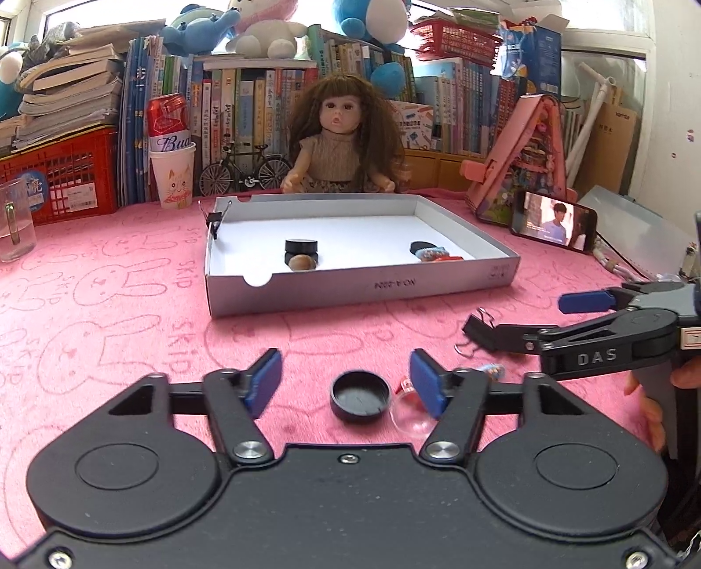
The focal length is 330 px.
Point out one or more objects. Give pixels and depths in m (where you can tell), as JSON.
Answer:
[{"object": "black cap", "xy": [360, 396], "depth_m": 0.178}, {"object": "clear dome", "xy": [410, 418]}, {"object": "pink toy house", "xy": [523, 161], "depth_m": 0.481}, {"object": "white tray", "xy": [360, 286], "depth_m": 0.261}, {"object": "glass", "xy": [15, 226]}, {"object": "doll", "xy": [340, 139], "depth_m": 0.493}]

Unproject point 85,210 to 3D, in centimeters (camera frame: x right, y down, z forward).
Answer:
(-45.6, -12.4, 41.9)

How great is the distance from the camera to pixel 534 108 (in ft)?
1.371

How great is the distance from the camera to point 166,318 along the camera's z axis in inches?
8.92

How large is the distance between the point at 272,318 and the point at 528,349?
0.602ft

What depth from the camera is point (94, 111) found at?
34.8cm

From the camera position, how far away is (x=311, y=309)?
0.845ft

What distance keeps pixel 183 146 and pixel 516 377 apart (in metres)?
0.509

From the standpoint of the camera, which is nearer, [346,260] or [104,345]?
[104,345]

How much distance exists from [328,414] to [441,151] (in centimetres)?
63.8

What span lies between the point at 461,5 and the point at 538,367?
3.131 feet

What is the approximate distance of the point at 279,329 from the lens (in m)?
0.233

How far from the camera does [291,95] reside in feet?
1.716

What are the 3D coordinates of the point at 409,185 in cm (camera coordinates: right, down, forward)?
(11.2, -18.8, 59.8)

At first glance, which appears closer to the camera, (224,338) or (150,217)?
(224,338)

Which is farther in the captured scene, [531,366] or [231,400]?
[531,366]

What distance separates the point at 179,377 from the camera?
0.178m

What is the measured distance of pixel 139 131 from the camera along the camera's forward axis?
421mm
